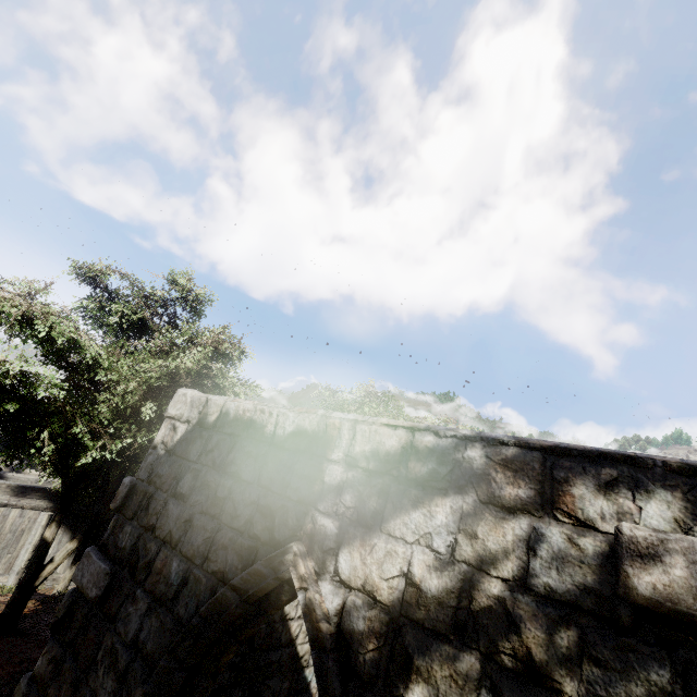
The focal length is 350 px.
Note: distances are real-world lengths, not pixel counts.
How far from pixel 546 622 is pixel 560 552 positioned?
1.22ft

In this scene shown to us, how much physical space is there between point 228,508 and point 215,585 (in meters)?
0.64

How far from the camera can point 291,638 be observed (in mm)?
6434

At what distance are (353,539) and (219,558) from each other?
1.44 meters

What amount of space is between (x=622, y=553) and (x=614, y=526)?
14cm

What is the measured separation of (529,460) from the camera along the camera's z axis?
2.37m

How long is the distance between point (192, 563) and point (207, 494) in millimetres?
629

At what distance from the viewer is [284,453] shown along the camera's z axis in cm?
349

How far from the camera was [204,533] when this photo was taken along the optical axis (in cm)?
351

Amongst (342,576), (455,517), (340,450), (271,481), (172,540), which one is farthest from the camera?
(172,540)

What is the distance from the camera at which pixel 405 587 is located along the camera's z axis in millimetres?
2369

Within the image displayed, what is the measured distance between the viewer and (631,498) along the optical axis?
2.02 meters

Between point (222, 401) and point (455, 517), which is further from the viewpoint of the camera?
point (222, 401)

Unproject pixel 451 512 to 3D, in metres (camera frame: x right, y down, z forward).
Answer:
(0.73, 1.16, 2.46)

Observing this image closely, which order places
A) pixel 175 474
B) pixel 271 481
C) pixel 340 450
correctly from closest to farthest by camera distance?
pixel 340 450, pixel 271 481, pixel 175 474

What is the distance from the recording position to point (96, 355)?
773cm

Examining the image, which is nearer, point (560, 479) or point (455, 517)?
point (560, 479)

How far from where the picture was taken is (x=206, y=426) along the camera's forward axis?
171 inches

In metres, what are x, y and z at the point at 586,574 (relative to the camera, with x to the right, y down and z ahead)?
(1.33, 1.27, 1.95)

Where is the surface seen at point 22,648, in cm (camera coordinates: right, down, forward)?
(-635, 584, 679)

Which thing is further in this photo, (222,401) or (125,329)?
(125,329)

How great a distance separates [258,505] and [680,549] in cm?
303

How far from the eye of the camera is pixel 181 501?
3.90m
